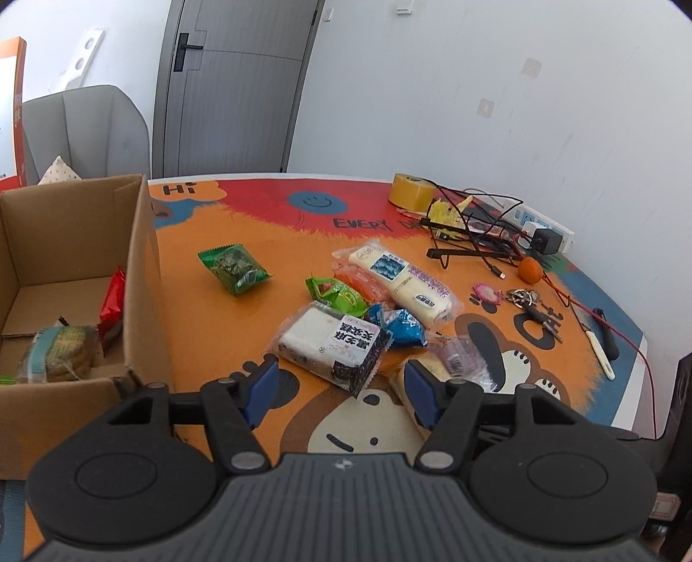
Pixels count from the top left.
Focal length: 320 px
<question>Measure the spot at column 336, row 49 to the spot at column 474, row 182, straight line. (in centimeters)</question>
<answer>About 112.8 cm, straight-line.</answer>
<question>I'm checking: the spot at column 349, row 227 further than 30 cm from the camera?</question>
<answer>yes</answer>
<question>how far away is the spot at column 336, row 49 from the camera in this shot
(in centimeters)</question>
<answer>I'd estimate 133.3 cm.</answer>
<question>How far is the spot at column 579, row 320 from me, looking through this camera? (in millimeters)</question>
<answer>Its depth is about 402 mm.</answer>
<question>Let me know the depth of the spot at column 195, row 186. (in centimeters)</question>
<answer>It's 45.1 cm away.</answer>
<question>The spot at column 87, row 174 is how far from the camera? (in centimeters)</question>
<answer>Close to 63.7 cm.</answer>
